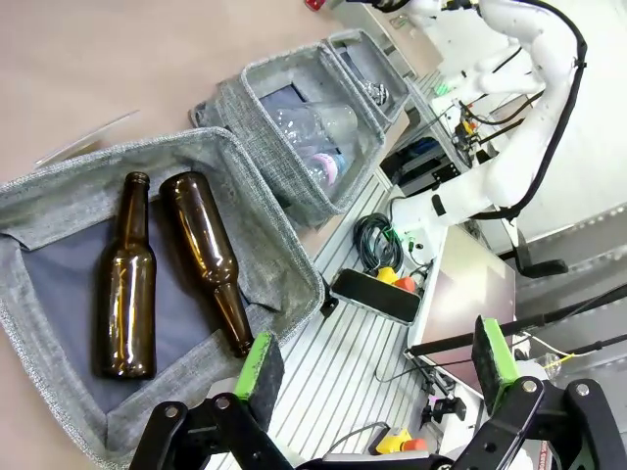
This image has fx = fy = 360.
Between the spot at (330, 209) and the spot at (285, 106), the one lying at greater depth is the spot at (285, 106).
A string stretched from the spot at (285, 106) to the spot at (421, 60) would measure 162.0 cm.
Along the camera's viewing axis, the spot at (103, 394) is 25.7 cm out.
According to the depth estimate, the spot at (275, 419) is 52.1 cm from the camera.
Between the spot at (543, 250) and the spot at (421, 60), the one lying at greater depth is the spot at (543, 250).
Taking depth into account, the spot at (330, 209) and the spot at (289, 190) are 5.5 cm apart.
